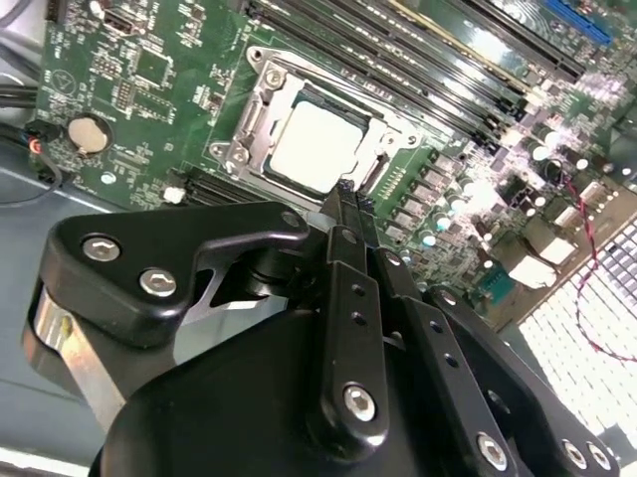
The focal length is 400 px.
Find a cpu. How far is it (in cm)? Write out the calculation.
Position in the image: (314, 148)
Edge pixels: (282, 132), (353, 167)
Span in the image = sqrt((353 - 282)**2 + (167 - 132)**2) = 79 px
Real span ~ 4.3 cm
Depth = focal length * real span / span in the image = 400 * 4.3 / 79 = 21.8 cm
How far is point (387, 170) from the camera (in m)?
0.23
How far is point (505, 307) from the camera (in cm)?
26.2
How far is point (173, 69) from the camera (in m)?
0.20
